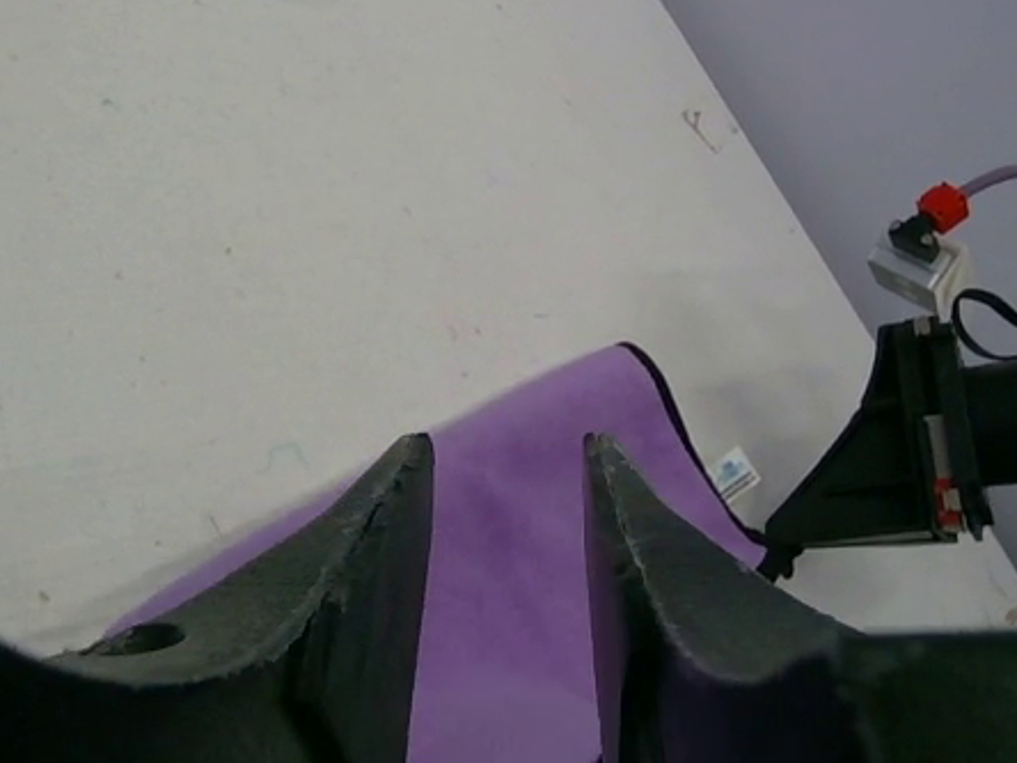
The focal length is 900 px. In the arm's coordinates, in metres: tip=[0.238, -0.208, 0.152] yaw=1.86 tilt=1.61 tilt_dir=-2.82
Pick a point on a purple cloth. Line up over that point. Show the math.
Purple cloth: pixel (507, 732)
Going straight down, the gripper lands at: (165, 708)
Offset right in the picture ≈ 0.106 m
Offset up in the picture ≈ 0.015 m, ignoring height (the point only appears below the landing spot because of the viewpoint)
Picture right, in the arm's axes = (cos(yaw), sin(yaw)) = (cos(1.86), sin(1.86)) = (-0.285, 0.958)
Picture up, in the arm's axes = (-sin(yaw), cos(yaw)) = (-0.958, -0.285)
Move = offset right · picture right + offset up · picture up = 0.106 · (-0.285, 0.958) + 0.015 · (-0.958, -0.285) = (-0.045, 0.097) m
Goal = tip + move = (0.238, -0.208) + (-0.045, 0.097) = (0.193, -0.111) m
Length of the move = √((-0.045)² + 0.097²) = 0.107 m
Lined up already (within 0.02 m)? 0.107 ≥ 0.02, so no
